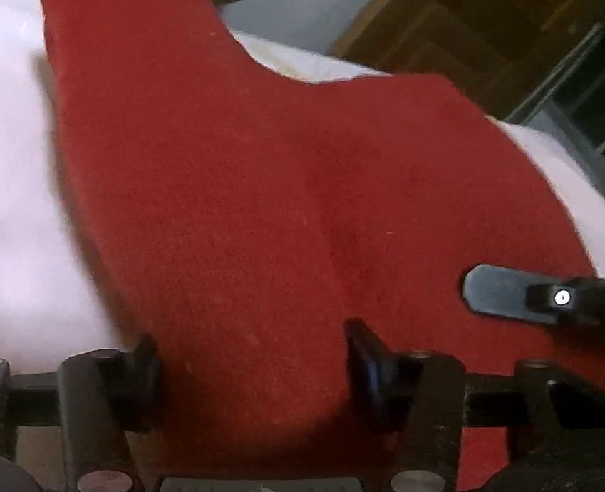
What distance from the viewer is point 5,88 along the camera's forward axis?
0.195 m

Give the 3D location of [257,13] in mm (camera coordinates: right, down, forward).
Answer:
(-104, -561, 1215)

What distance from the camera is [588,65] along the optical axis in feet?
9.389

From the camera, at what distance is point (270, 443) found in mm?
117

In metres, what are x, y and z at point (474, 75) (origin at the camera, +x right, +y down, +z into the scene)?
(0.562, -0.535, 1.607)

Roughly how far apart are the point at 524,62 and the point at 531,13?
0.721 feet

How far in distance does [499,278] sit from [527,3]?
61.33 inches

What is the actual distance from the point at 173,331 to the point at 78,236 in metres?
0.076

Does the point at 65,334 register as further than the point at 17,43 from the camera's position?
No

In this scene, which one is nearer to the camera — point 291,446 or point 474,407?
point 474,407

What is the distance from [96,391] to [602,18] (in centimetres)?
212.4

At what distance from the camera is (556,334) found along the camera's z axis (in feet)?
0.595

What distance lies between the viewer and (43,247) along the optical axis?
168mm

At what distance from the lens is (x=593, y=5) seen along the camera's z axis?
60.86 inches

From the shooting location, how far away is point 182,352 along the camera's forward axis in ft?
0.407

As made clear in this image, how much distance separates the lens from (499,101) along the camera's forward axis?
1.798 metres

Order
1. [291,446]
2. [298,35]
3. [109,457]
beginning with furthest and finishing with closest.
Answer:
[298,35] → [291,446] → [109,457]

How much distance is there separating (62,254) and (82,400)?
10.0cm

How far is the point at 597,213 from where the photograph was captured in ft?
2.373

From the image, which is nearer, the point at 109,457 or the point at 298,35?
the point at 109,457

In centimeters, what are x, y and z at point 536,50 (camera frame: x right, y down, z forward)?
(81.6, -64.8, 162.6)

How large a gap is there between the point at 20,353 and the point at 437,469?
0.412 ft

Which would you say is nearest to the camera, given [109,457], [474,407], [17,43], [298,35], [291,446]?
[109,457]
